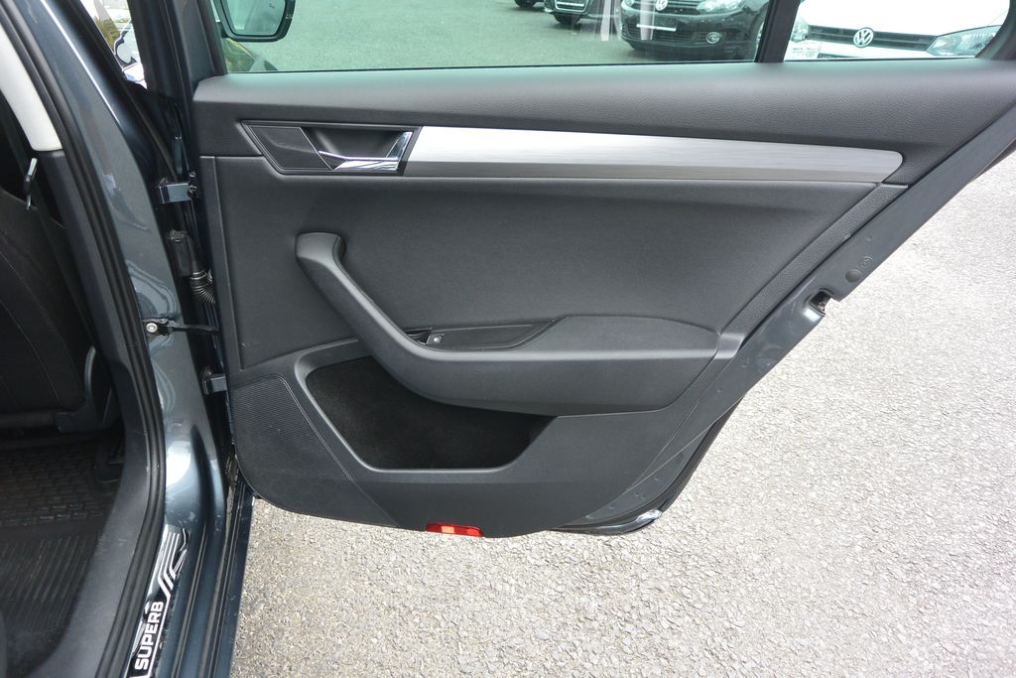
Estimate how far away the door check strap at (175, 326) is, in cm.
120.8
